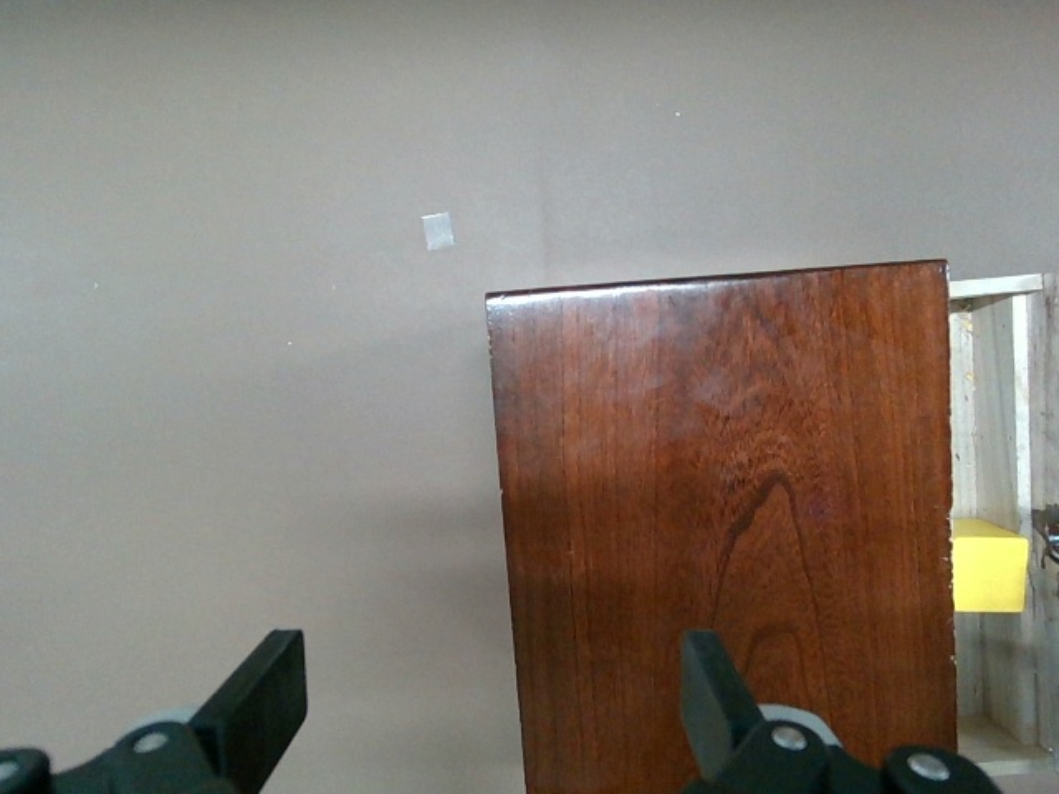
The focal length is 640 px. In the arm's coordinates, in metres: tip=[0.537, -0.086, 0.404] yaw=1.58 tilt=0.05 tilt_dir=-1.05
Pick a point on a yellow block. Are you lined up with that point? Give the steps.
Yellow block: pixel (990, 554)
Where the gripper would land: (531, 474)
Offset right in the image ≈ 0.293 m
Offset up in the image ≈ -0.069 m
Image right, in the arm's axes = (cos(yaw), sin(yaw)) = (cos(1.58), sin(1.58)) = (-0.009, 1.000)
Image up, in the arm's axes = (-sin(yaw), cos(yaw)) = (-1.000, -0.009)
Move = offset right × image right + offset up × image up = 0.293 × (-0.009, 1.000) + (-0.069) × (-1.000, -0.009) = (0.066, 0.294) m
New position = tip + move = (0.537, -0.086) + (0.066, 0.294) = (0.603, 0.208) m
Length of the move = √(0.066² + 0.294²) = 0.301 m
Lined up (within 0.02 m)? 0.301 ≥ 0.02, so no
